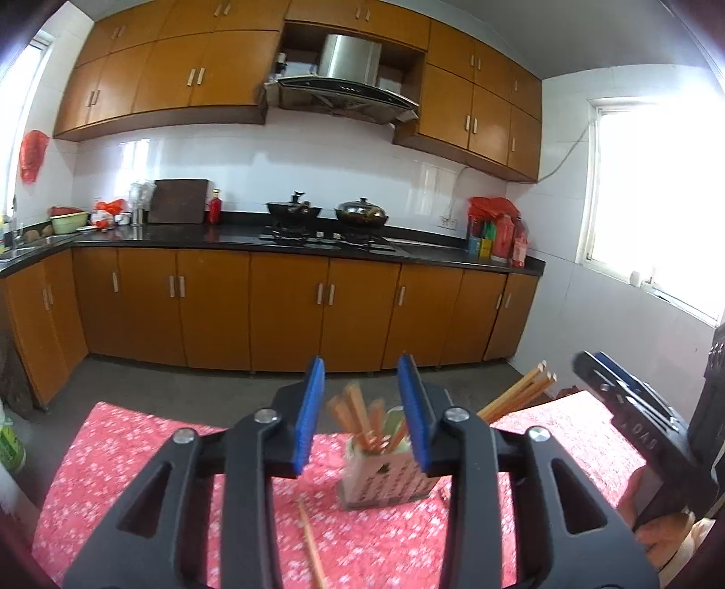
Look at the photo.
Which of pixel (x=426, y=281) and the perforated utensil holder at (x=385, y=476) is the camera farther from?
pixel (x=426, y=281)

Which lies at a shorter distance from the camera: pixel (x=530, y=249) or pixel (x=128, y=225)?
pixel (x=128, y=225)

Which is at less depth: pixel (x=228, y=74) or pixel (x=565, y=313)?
pixel (x=228, y=74)

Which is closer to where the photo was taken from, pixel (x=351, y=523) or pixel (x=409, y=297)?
pixel (x=351, y=523)

